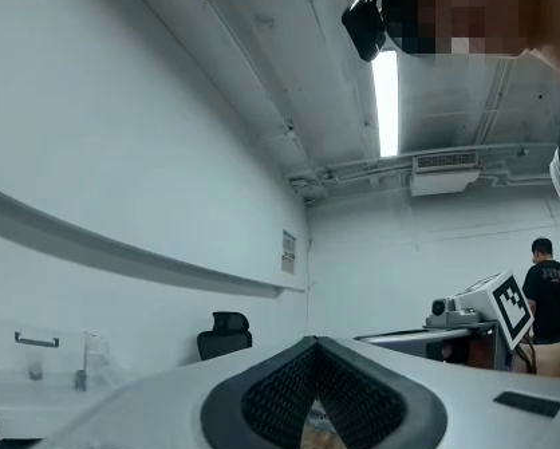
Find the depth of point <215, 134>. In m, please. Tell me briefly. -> The estimated depth of point <215, 134> from the camera is 1.68 metres.
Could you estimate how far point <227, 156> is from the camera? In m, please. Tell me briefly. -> The camera sees point <227, 156> at a depth of 1.78 metres.
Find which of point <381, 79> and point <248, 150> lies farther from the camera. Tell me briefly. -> Out of point <381, 79> and point <248, 150>, the one further from the camera is point <248, 150>.
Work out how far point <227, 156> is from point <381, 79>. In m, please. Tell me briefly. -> The distance of point <227, 156> from point <381, 79> is about 1.39 metres.
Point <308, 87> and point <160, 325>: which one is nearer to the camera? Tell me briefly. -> Of point <160, 325> and point <308, 87>, the one nearer the lens is point <160, 325>.
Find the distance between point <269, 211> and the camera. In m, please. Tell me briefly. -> From the lens, point <269, 211> is about 2.27 metres away.
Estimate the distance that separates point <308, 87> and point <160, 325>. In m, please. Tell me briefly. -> The distance separating point <308, 87> and point <160, 325> is roughly 2.34 metres.
